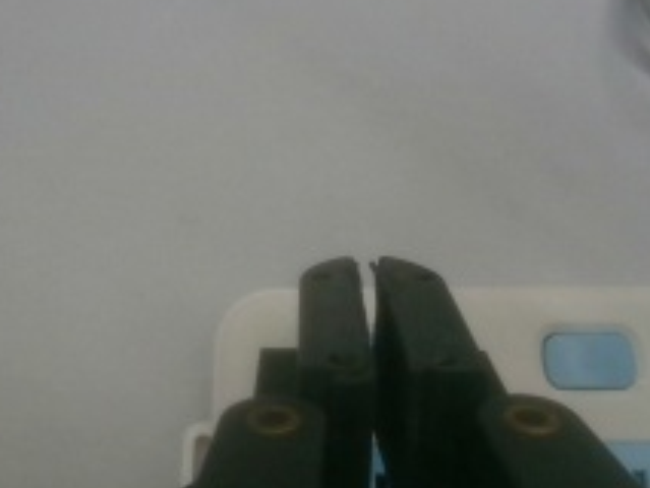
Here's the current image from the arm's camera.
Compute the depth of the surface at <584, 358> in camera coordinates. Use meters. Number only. 0.13
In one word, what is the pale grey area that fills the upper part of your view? Surface
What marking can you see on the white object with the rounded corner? It has a light blue rounded rectangle on it.
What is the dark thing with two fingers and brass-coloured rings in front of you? your gripper
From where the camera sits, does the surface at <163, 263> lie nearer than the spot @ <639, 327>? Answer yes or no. No
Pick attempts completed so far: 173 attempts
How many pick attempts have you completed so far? I have completed 173 pick attempts so far.
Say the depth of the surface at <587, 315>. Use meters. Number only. 0.14
